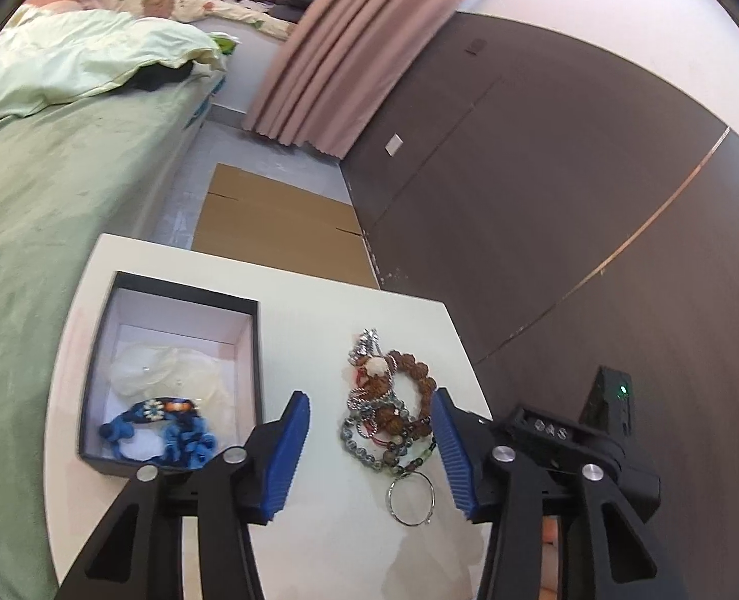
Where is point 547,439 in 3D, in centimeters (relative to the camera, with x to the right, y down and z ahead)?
(10.5, 8.2, 14.9)

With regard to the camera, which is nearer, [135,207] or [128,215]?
[128,215]

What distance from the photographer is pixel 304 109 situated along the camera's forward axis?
1.333m

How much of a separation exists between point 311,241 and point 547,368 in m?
0.905

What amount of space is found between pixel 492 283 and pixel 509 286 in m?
0.058

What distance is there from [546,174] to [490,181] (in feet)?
0.632

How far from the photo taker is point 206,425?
173 mm

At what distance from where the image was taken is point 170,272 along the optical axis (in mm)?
241

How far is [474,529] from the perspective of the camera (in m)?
0.238

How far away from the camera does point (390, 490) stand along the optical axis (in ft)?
0.751

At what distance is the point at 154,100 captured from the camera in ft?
1.335

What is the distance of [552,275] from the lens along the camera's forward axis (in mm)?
653

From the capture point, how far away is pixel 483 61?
919 millimetres

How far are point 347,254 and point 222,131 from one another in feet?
3.238

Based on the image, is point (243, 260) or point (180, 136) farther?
point (243, 260)

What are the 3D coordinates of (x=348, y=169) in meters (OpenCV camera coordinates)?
(-0.115, -0.735, 1.642)

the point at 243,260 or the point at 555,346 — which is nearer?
the point at 555,346
